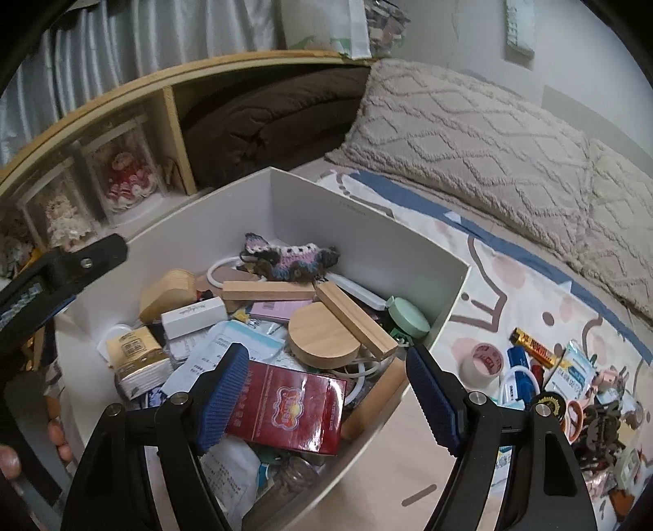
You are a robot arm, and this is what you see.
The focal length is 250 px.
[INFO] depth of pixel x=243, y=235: 317 mm
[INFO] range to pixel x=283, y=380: 156 mm
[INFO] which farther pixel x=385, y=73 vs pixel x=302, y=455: Pixel x=385, y=73
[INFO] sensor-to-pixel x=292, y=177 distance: 275 mm
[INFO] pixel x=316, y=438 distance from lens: 137 mm
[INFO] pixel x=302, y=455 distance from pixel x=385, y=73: 781 mm
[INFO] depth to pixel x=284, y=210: 315 mm
